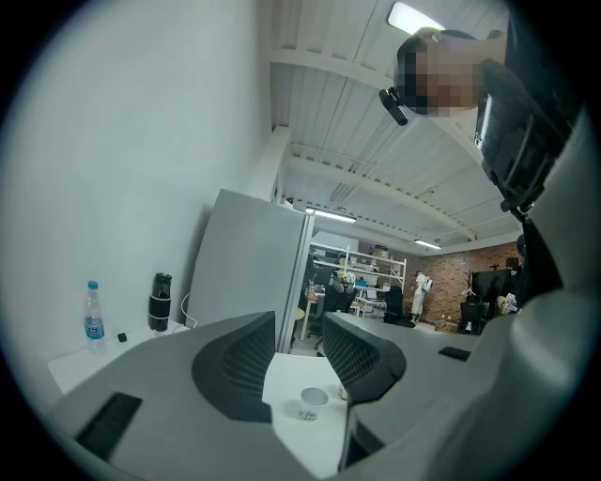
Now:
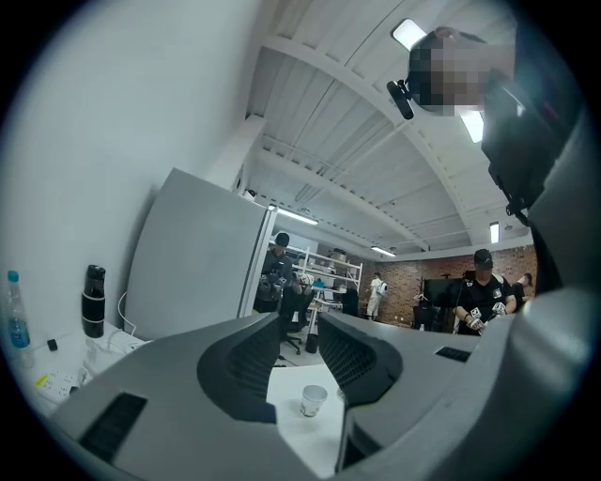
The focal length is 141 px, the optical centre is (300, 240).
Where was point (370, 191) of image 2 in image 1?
[406, 181]
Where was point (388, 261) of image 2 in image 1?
[433, 255]
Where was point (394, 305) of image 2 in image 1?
[442, 303]
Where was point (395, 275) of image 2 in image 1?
[442, 270]
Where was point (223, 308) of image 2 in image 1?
[271, 305]
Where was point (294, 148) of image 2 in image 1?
[322, 151]
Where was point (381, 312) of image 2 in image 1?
[428, 310]
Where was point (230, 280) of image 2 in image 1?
[278, 278]
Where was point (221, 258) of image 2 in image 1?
[270, 260]
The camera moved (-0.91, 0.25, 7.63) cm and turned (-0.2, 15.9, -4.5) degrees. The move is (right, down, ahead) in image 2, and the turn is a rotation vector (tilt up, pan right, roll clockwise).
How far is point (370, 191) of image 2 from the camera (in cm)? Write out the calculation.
Same point in image 1: (406, 181)
Lens distortion: too large to triangulate
Depth by eye ~ 247.5 cm
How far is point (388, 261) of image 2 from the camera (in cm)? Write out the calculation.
Same point in image 1: (433, 255)
Lens distortion: too large to triangulate
Depth by eye ~ 517.7 cm
